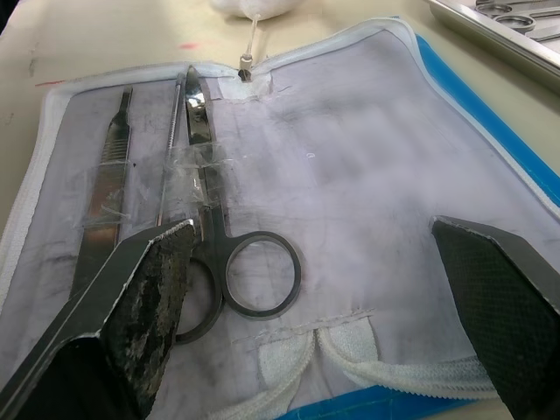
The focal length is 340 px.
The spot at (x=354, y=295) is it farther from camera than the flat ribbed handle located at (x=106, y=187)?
nope

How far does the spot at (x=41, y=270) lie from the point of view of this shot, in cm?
around 9.8 centimetres

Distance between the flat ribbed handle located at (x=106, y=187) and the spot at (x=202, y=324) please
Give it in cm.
around 6.2 centimetres

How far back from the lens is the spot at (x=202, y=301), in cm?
around 9.4 centimetres

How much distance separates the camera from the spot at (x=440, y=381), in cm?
around 7.7 centimetres

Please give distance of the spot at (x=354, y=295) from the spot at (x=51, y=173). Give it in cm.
around 11.2 centimetres

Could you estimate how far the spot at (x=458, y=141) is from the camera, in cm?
around 12.5 centimetres

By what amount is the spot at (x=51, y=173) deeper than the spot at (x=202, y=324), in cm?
around 3.3 centimetres

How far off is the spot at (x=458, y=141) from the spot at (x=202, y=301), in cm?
around 10.5 centimetres

